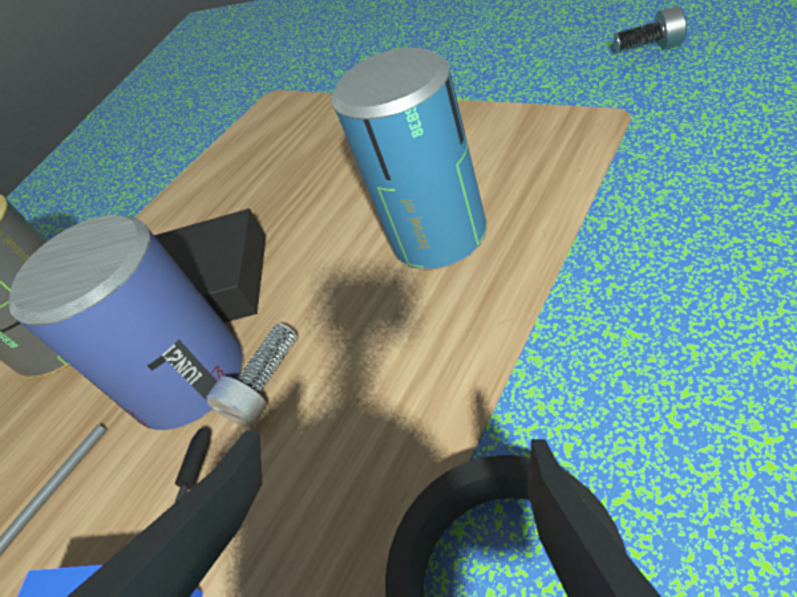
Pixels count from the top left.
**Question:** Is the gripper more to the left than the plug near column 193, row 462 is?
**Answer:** nope

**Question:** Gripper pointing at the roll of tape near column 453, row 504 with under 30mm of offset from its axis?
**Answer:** nope

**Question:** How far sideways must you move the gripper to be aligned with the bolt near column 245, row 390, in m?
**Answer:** left 0.092

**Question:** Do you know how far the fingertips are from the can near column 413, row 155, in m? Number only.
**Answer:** 0.189

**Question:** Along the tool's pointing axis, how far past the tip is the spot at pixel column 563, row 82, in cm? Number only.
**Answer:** 37.3

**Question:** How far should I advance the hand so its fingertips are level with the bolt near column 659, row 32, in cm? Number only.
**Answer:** 36.6

